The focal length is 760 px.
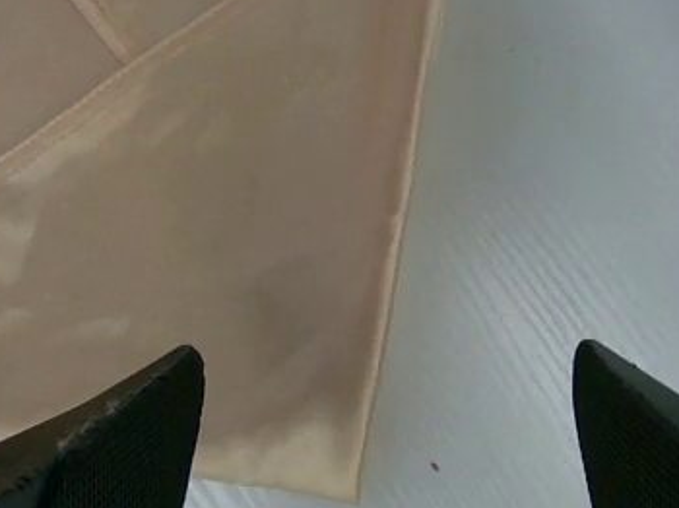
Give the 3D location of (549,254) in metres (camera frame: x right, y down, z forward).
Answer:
(0.072, 0.000, 0.258)

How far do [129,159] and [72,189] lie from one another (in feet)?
0.068

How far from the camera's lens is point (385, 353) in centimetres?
25.6

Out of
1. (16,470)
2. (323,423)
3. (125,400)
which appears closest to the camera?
(16,470)

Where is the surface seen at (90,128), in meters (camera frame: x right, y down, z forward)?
(-0.082, -0.041, 0.257)

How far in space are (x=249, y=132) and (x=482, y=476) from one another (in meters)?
0.140

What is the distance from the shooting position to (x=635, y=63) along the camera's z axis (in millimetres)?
260

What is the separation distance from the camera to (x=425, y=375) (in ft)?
0.840

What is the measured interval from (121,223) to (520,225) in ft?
0.441

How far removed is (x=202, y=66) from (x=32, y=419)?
0.424 ft

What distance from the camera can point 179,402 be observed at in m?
0.134

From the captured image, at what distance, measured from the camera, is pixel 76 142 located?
0.845 feet

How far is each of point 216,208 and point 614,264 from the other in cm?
13.7

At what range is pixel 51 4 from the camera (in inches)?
10.16

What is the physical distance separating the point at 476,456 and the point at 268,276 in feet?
0.306

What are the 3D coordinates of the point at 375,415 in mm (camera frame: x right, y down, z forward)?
(12, 55, 256)

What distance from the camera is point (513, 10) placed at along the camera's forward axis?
0.852 ft

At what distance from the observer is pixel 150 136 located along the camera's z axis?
0.257 meters

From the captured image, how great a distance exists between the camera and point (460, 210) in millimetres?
257

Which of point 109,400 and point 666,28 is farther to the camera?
point 666,28

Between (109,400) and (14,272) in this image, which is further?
(14,272)

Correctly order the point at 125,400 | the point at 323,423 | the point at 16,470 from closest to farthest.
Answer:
1. the point at 16,470
2. the point at 125,400
3. the point at 323,423
